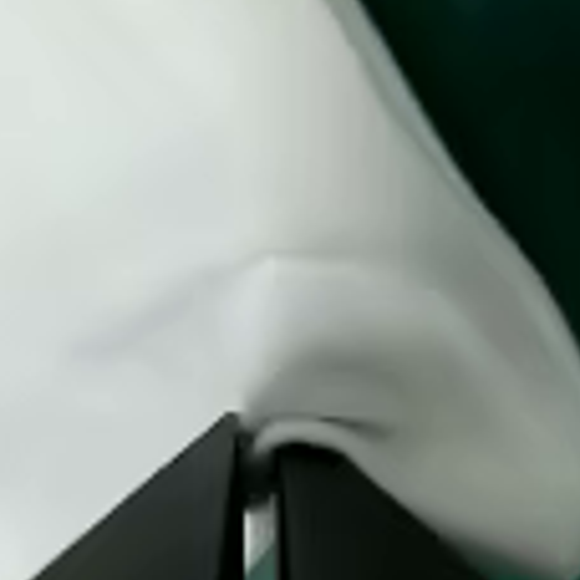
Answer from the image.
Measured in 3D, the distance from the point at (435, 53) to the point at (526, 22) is 0.5 inches.
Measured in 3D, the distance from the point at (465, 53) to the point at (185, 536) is 2.8 inches.
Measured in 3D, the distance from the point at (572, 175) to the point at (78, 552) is 3.2 inches.
